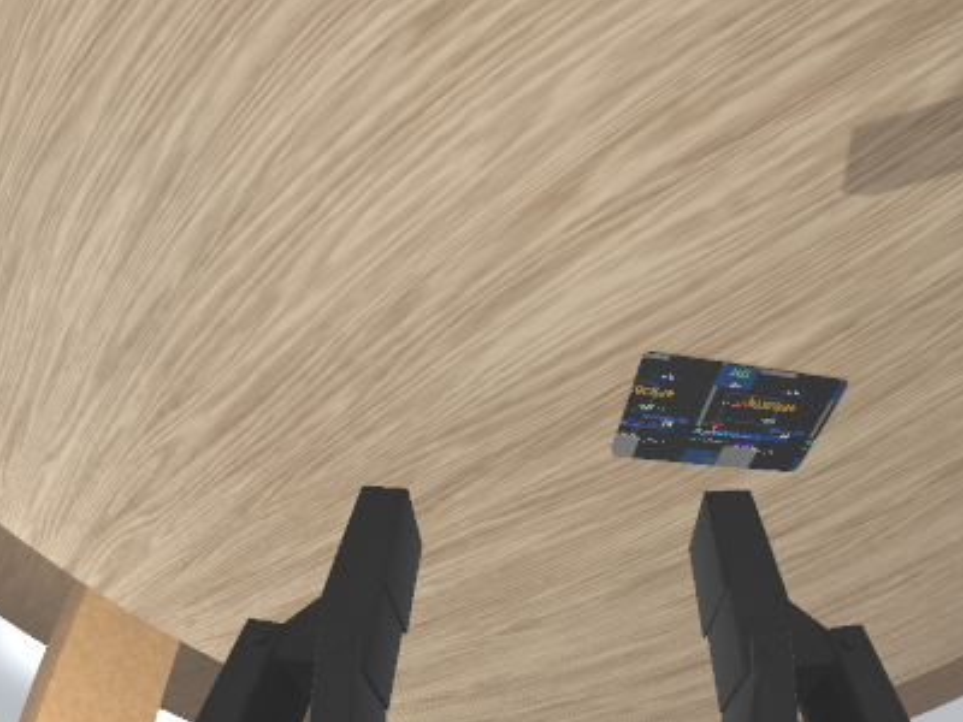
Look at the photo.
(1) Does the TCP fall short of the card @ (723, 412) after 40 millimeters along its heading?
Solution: yes
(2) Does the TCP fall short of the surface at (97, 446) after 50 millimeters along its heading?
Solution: yes
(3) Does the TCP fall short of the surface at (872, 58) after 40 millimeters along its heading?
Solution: yes
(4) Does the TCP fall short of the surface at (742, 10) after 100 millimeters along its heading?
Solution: no
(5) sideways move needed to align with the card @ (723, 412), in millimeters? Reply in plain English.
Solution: Lining my fingers up with the card @ (723, 412) takes a sideways move of 64 millimeters right.
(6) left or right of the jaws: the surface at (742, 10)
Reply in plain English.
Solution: Measured against the claw, the surface at (742, 10) lies right.
